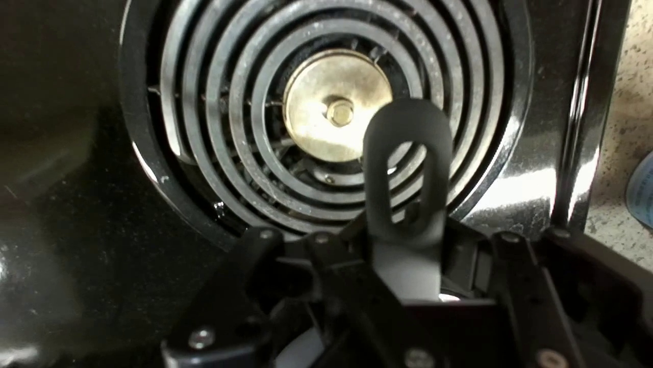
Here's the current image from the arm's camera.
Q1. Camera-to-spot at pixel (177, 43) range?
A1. About 191mm.

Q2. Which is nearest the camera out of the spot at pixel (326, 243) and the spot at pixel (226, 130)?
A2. The spot at pixel (326, 243), it seems.

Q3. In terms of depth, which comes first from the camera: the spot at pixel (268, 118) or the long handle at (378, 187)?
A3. It's the long handle at (378, 187).

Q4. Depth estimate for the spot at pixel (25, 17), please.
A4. Around 185mm.

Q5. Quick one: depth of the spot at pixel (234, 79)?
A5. Depth: 202mm.

